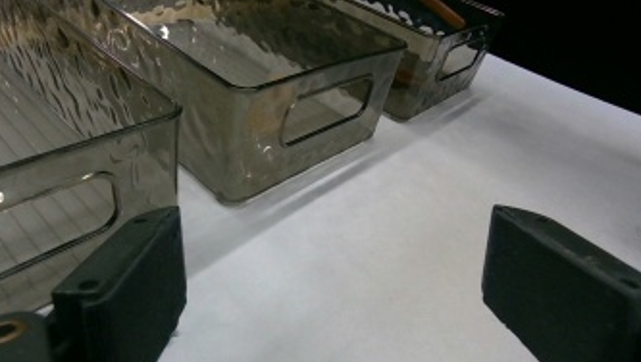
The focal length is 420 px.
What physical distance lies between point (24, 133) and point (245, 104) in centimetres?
15.8

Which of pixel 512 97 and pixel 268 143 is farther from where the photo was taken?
pixel 512 97

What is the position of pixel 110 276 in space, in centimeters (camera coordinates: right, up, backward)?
(-3.4, -1.6, -6.6)

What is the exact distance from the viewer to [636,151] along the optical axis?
0.428m

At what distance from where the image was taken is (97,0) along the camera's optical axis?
25.4 cm

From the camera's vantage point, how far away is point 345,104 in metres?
0.351

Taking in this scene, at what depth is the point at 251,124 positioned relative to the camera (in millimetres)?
213

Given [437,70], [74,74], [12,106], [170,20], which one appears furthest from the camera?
[170,20]

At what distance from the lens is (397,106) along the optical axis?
1.203 ft

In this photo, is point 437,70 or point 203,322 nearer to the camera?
point 203,322

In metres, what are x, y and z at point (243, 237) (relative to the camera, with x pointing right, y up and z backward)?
(-0.042, -0.031, -0.226)

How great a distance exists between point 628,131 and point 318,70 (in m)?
0.408

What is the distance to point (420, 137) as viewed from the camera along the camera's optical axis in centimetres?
35.7

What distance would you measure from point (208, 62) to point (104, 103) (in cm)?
17.6

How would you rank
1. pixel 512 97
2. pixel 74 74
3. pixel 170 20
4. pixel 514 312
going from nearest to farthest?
pixel 514 312, pixel 74 74, pixel 170 20, pixel 512 97

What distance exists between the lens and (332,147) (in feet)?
0.962

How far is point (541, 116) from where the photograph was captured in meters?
0.446

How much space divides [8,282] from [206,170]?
113mm

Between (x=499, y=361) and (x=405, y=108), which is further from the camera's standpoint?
(x=405, y=108)

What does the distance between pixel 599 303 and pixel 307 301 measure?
5.84 inches

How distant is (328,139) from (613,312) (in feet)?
0.736

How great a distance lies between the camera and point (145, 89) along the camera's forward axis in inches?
7.34

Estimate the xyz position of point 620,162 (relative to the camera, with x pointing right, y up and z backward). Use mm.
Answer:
(280, 17, -401)
